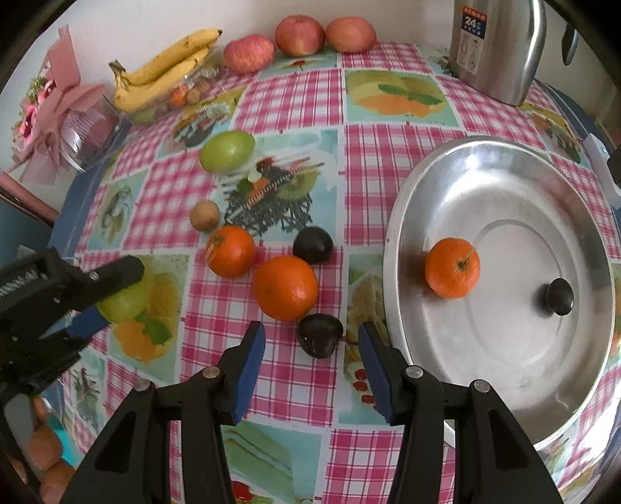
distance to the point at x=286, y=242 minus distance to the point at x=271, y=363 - 2.3 centimetres
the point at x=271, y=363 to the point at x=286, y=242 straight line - 8.8 centimetres
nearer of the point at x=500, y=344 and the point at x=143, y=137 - The point at x=500, y=344
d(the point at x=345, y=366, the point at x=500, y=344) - 11.3 centimetres
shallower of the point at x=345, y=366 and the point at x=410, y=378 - The point at x=410, y=378
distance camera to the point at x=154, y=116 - 29.1 centimetres
